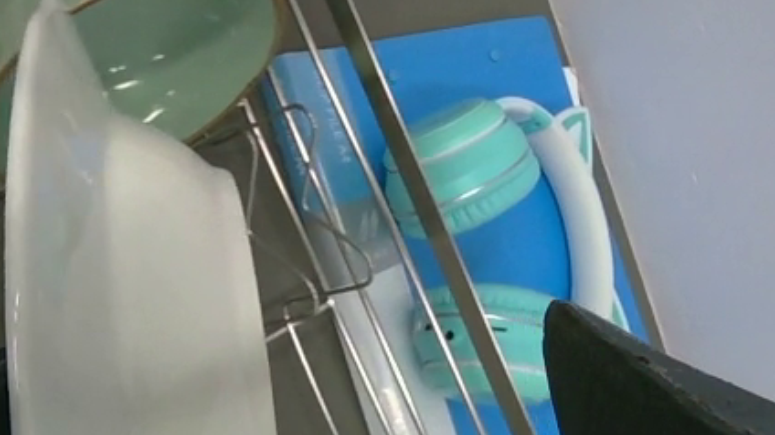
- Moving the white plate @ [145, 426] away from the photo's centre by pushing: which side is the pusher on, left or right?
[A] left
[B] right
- [B] right
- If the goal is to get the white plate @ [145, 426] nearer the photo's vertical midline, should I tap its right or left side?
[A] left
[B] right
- [A] left
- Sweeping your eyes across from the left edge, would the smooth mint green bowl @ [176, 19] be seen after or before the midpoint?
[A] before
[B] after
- [A] before
